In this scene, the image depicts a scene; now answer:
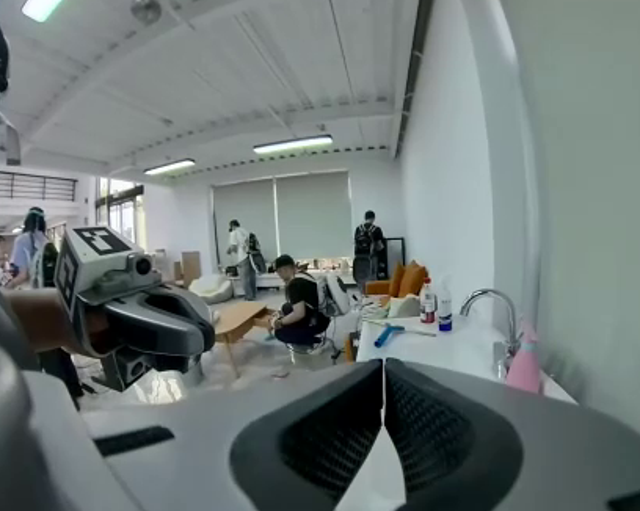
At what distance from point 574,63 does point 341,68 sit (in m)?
2.270

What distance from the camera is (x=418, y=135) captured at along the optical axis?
212.7 centimetres

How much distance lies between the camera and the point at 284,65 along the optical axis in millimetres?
1997

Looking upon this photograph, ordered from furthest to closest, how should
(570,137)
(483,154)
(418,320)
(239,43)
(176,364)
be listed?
1. (239,43)
2. (418,320)
3. (483,154)
4. (570,137)
5. (176,364)

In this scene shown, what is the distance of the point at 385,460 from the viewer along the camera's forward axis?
0.352 m

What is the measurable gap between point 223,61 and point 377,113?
186.2cm

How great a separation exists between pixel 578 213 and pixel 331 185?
4377 millimetres

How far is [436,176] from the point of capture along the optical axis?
4.852ft

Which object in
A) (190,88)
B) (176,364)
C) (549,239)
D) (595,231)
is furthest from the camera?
(190,88)

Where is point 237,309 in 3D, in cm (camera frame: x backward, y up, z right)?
(-267.7, -59.5, -92.7)

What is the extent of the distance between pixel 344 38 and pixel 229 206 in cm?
420.8

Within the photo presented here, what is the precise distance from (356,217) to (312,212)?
2.915 ft

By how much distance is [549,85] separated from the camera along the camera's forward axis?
41.7cm

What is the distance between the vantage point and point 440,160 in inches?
53.23

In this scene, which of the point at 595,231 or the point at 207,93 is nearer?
the point at 595,231

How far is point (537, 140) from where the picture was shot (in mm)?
552

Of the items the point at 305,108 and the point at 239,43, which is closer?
the point at 239,43

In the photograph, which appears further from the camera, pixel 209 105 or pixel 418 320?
pixel 209 105

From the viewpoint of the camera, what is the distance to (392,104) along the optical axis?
2610mm

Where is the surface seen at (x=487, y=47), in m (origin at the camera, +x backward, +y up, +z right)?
(-0.588, 0.842, 0.602)

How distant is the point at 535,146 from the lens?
566 mm

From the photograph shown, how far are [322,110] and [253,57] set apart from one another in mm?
1233

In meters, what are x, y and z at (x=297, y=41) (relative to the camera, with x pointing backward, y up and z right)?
(-1.662, 1.817, -0.308)
